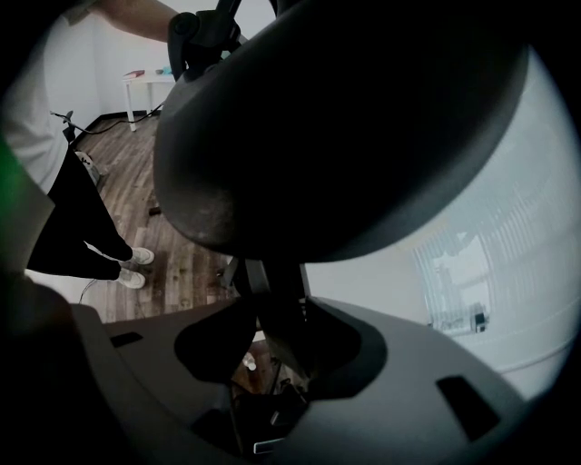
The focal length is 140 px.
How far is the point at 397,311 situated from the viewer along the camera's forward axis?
0.290 metres

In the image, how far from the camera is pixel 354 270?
27.9 centimetres

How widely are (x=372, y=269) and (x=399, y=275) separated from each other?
17.0cm

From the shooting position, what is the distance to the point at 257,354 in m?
0.765

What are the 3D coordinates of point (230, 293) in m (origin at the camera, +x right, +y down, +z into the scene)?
(-0.414, 0.456, 0.917)

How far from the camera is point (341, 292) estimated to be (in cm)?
23.9

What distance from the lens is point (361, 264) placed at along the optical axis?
298 mm

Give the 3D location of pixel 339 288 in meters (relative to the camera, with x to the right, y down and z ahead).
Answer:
(0.100, 0.107, 0.240)

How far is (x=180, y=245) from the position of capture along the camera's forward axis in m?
0.898

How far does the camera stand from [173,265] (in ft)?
2.689

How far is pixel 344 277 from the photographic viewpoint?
258mm

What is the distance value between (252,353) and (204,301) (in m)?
0.505

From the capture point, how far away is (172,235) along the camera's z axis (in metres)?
0.892

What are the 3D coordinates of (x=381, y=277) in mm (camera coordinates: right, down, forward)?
(255, 122, 314)

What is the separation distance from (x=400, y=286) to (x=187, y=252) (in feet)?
4.105

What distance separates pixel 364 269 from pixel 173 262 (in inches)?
45.35
